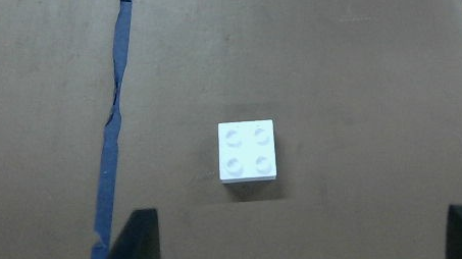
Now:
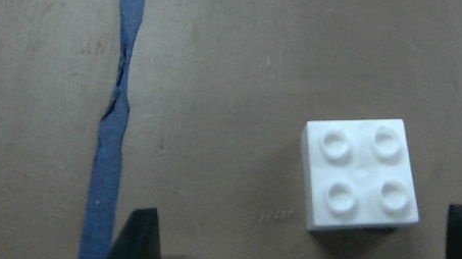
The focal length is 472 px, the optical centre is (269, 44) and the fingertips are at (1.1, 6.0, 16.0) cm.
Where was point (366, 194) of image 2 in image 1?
[248, 162]
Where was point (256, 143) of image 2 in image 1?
[194, 135]
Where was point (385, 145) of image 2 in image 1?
[260, 135]
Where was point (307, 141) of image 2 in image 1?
[218, 134]
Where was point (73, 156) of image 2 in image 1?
[91, 147]
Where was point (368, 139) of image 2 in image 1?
[251, 132]
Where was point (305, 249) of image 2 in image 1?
[221, 193]
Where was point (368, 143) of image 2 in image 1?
[251, 134]
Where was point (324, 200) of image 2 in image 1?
[225, 167]
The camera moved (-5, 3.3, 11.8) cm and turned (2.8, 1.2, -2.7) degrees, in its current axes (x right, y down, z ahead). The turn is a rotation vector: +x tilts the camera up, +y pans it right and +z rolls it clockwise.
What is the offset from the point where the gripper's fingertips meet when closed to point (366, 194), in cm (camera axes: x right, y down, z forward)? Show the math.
Match in image 1: (248, 162)
Lens distortion: small
Without the rotation = (248, 162) rotated by (-2.8, -1.2, 2.7) degrees = (232, 186)
Parallax in x = 232 - 366 = -134 px
Pixels from centre = 232 - 269 = -37 px
Depth = (focal length · move right - pixels from centre · move ahead) / parallax = (472 · (-5) - (-37) · 11.8) / (-134) = (-2360 - (-436.6)) / (-134) = -1923.4 / (-134) = 14.4 cm
Right of the camera = (x - centre x) · depth / focal length = (366 - 269) · 14.4 / 472 = 3.0 cm
Down from the camera = (y - centre y) · depth / focal length = (194 - 44) · 14.4 / 472 = 4.6 cm
From the fingertips = (right, down, depth) - fingertips = (3.0, 4.6, 14.4) - (1.1, 6.0, 16.0) = (1.9, -1.4, -1.6) cm
Between the fingers? maybe
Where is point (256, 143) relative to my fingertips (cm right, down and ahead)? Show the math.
Match in image 1: (194, 135)
Lens distortion: small
Without the rotation = (194, 135) rotated by (-2.8, -1.2, 2.7) degrees = (178, 156)
Parallax in x = 178 - 256 = -78 px
Pixels from centre = 178 - 269 = -91 px
Depth = (focal length · move right - pixels from centre · move ahead) / parallax = (472 · (-5) - (-91) · 11.8) / (-78) = (-2360 - (-1073.8)) / (-78) = -1286.2 / (-78) = 16.5 cm
Right of the camera = (x - centre x) · depth / focal length = (256 - 269) · 16.5 / 472 = -0.5 cm
Down from the camera = (y - centre y) · depth / focal length = (143 - 44) · 16.5 / 472 = 3.5 cm
From the fingertips = (right, down, depth) - fingertips = (-0.5, 3.5, 16.5) - (1.1, 6.0, 16.0) = (-1.6, -2.5, 0.5) cm
Between the fingers? no
